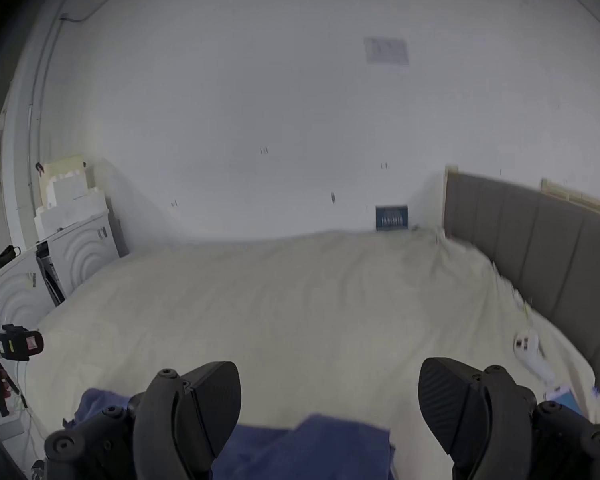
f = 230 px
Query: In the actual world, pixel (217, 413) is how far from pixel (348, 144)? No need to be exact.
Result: They're about 116 cm apart.
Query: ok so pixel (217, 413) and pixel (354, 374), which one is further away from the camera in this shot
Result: Pixel (354, 374) is further away.
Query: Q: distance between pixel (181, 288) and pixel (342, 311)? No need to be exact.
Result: About 59 cm apart.
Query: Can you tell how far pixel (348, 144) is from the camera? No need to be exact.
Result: Looks like 106 cm.
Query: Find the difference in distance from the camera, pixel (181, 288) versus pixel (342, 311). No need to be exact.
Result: That's about 22 cm.
